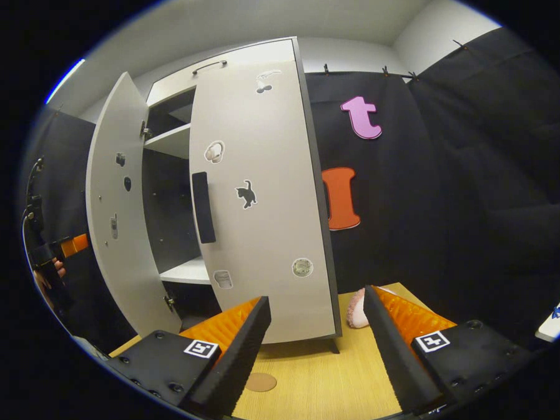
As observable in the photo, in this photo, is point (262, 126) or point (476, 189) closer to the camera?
point (262, 126)

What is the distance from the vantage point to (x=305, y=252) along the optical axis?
0.381m

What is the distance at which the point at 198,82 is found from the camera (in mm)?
424

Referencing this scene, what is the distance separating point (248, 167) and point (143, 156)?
0.423 m

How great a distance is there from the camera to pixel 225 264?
39.3 cm

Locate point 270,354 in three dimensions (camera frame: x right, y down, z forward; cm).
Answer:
(-6.2, 58.2, 54.4)

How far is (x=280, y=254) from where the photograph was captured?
0.384 metres

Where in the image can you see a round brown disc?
[260,381]

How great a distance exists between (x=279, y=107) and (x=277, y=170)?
16.7cm

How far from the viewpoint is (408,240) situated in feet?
2.710

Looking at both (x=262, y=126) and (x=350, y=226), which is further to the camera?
(x=350, y=226)

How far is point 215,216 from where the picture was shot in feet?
1.290

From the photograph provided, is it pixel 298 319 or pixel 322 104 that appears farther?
pixel 322 104

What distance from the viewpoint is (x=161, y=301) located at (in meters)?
0.511

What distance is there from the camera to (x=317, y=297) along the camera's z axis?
1.260ft

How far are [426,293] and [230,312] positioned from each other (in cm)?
113.8

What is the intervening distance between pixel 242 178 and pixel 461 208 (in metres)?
0.955

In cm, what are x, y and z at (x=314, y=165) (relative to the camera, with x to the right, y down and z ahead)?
(6.5, -10.0, 37.7)
